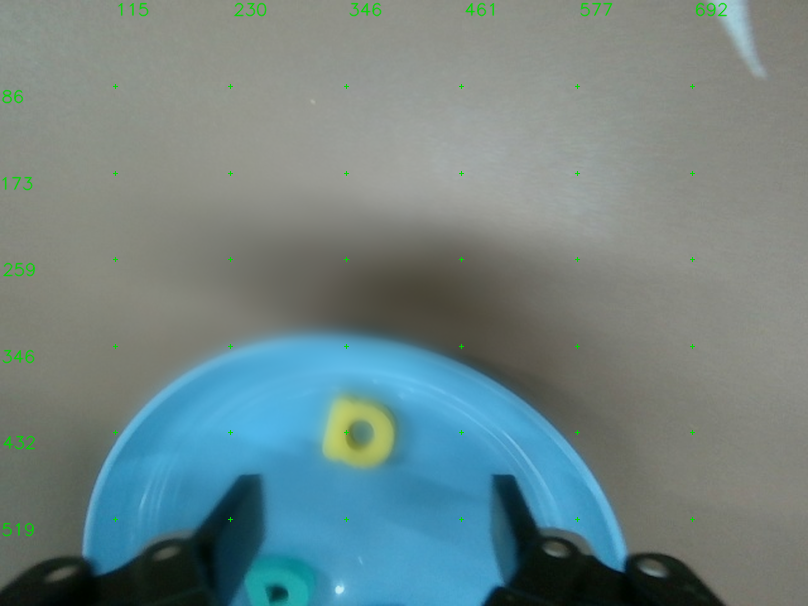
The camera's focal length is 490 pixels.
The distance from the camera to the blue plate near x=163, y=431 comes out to 6.7 in.
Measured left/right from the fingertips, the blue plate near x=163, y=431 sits 3.0 in to the left.
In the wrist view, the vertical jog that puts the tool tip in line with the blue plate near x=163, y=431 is 0.7 in up.
